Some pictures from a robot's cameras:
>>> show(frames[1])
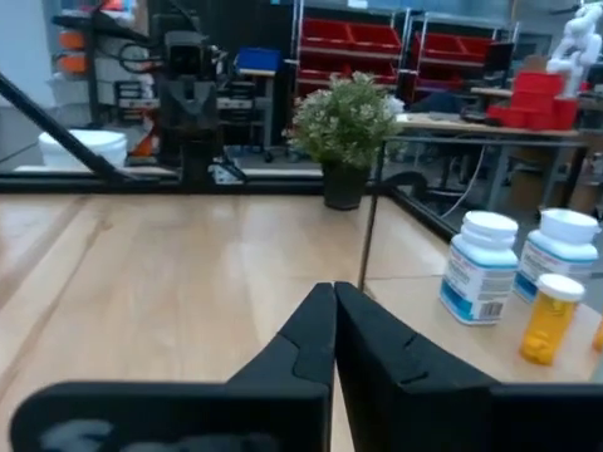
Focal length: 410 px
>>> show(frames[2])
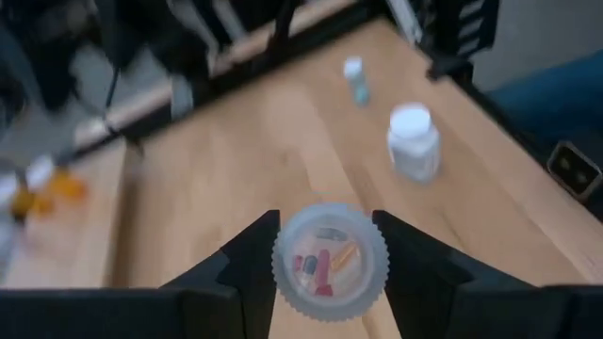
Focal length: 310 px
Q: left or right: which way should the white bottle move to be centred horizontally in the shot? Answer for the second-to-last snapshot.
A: left
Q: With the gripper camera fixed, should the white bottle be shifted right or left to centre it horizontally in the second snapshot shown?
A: left
